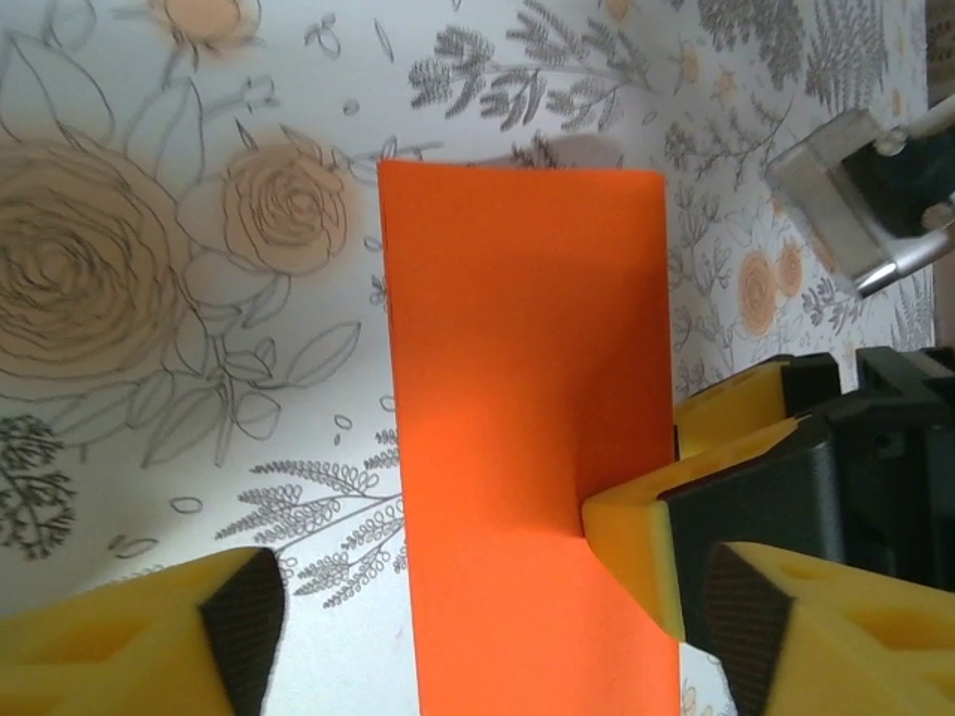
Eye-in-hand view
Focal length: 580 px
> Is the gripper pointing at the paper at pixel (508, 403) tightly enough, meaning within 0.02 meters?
yes
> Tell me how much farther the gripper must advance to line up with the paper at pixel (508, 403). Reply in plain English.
The along-axis distance from the fingertips to the paper at pixel (508, 403) works out to 0.064 meters.
